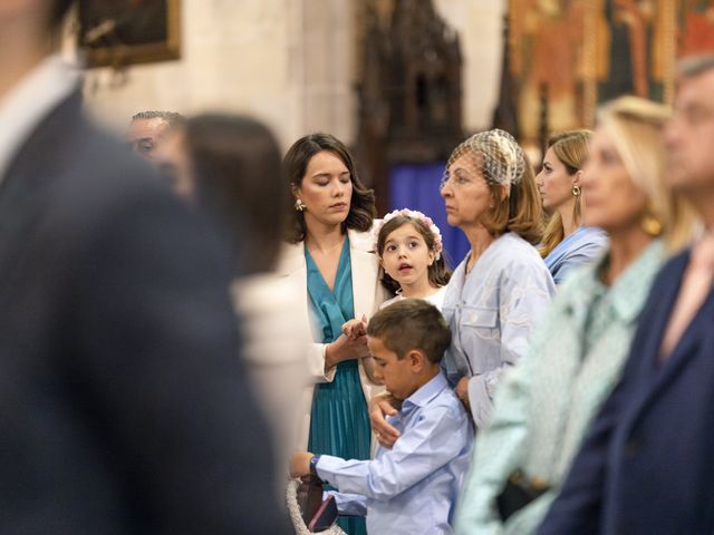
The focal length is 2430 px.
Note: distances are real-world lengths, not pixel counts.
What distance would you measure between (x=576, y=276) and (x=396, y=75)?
69.0ft

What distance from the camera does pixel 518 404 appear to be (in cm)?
540

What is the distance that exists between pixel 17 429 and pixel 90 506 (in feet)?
0.32

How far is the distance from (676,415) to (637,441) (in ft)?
0.36

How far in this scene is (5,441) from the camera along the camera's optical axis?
7.15 ft

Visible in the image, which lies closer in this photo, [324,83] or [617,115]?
[617,115]

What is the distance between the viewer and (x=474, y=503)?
5.41 metres

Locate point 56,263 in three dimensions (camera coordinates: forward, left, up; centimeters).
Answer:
(210, 26, 0)

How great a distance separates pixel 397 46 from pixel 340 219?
53.8ft

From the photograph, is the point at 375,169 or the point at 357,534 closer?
the point at 357,534

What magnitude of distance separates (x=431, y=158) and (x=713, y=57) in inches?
818

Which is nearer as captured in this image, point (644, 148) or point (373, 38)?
point (644, 148)

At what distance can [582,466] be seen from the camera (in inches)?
177

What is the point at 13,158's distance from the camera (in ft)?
7.25

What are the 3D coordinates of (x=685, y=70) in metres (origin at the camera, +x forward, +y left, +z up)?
(4.69, -0.63, 0.38)

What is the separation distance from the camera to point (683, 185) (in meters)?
4.65

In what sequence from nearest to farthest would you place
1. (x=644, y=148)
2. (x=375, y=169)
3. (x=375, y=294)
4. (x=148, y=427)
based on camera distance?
(x=148, y=427), (x=644, y=148), (x=375, y=294), (x=375, y=169)

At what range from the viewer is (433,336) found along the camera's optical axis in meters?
8.18

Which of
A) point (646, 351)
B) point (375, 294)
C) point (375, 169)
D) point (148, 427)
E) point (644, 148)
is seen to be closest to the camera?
point (148, 427)

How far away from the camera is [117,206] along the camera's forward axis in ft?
6.96

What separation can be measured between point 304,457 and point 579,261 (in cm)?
133

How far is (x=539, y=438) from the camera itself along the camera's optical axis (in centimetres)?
527

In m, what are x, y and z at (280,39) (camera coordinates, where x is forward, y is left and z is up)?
(26.54, 0.84, 2.49)
